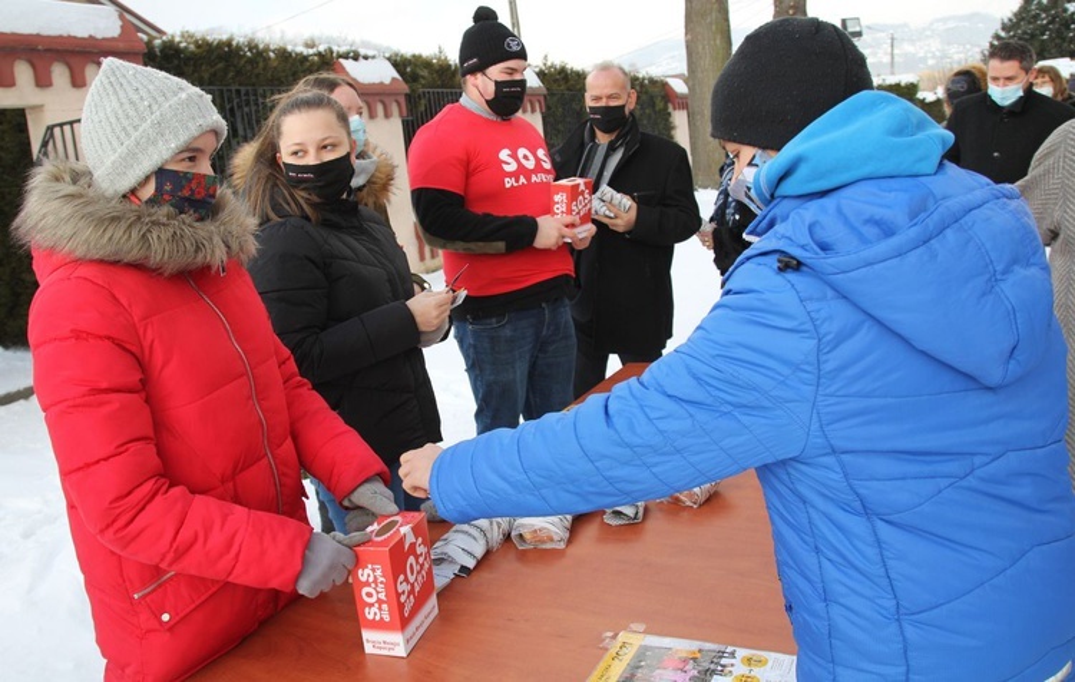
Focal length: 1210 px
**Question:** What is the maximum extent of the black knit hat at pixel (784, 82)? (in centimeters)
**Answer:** 23.6

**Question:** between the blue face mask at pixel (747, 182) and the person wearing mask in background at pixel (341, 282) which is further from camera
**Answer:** person wearing mask in background

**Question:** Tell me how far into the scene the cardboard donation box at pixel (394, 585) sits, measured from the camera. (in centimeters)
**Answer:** 191.5

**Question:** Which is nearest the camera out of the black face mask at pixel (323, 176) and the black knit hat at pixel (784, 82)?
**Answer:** black knit hat

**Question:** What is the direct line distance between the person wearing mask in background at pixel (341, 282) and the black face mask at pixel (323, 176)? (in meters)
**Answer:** 0.233

